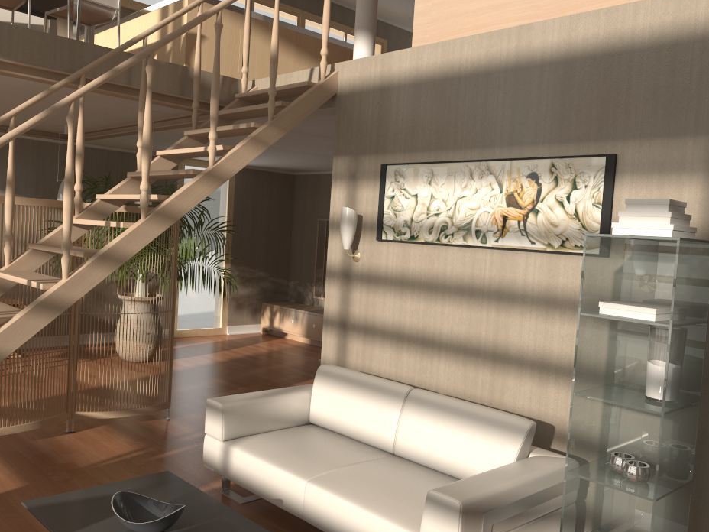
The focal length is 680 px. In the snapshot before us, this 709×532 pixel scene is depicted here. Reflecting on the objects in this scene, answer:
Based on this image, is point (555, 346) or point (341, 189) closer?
point (555, 346)

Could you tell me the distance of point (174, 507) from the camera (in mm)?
2761

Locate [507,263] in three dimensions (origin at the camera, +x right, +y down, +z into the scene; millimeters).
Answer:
(825, -14, 3666)

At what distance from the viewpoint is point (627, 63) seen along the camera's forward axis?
3216 millimetres

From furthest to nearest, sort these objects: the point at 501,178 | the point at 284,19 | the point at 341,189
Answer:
1. the point at 284,19
2. the point at 341,189
3. the point at 501,178

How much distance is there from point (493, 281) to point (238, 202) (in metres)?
6.39

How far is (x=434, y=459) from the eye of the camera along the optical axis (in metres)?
3.36

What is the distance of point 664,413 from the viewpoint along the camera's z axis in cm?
246

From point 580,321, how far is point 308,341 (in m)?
6.77

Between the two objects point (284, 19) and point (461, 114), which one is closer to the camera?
point (461, 114)

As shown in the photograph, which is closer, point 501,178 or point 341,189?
point 501,178

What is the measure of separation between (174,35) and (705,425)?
332 cm

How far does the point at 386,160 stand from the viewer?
14.2ft

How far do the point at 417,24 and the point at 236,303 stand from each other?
6.05m

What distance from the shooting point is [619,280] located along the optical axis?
291 centimetres

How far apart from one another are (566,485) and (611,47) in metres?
2.03

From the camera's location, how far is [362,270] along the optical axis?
4461 millimetres

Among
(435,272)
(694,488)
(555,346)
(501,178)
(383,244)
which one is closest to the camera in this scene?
(694,488)

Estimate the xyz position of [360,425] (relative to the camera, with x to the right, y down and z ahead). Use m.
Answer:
(0.04, 0.88, 3.74)

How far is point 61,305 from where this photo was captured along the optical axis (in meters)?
3.46

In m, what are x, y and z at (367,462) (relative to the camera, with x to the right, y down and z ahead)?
(0.06, 0.99, 3.40)

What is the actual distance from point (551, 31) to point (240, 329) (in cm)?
710

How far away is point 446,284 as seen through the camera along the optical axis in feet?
13.0
